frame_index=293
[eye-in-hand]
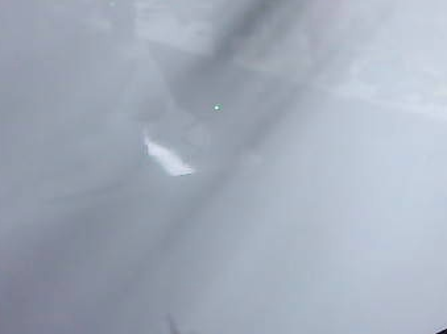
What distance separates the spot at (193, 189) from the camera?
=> 508 millimetres
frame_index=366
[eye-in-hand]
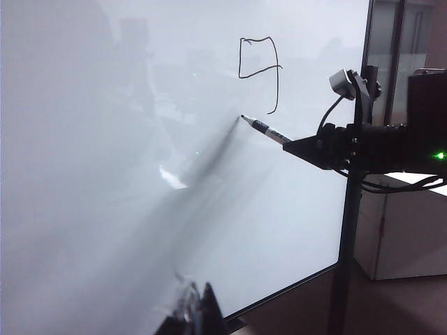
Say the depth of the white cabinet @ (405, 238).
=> 1595 millimetres
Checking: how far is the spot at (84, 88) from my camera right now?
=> 369 millimetres
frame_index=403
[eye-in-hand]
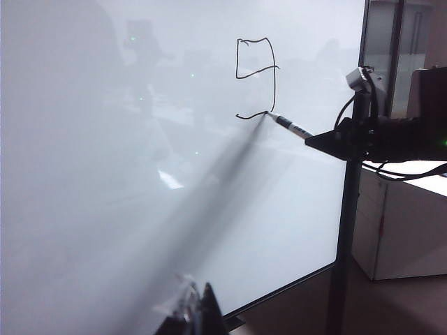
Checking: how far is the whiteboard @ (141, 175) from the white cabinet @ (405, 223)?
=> 1518 millimetres
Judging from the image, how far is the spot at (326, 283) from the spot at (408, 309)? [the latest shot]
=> 396 millimetres
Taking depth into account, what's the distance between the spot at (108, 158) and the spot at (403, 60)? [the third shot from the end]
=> 312 millimetres
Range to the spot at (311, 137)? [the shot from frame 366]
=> 406 millimetres
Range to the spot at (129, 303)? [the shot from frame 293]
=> 513 millimetres
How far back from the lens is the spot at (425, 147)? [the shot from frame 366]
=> 343 millimetres
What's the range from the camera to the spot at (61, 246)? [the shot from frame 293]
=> 464 millimetres
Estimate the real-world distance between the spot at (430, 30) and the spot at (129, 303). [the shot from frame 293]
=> 390 millimetres
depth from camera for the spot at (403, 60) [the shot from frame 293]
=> 585 millimetres
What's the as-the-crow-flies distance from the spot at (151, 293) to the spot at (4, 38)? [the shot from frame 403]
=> 404 millimetres
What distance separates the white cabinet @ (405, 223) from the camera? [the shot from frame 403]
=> 1569 millimetres
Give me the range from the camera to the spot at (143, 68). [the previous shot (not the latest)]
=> 404 millimetres
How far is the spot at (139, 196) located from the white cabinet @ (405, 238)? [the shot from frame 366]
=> 1555 millimetres
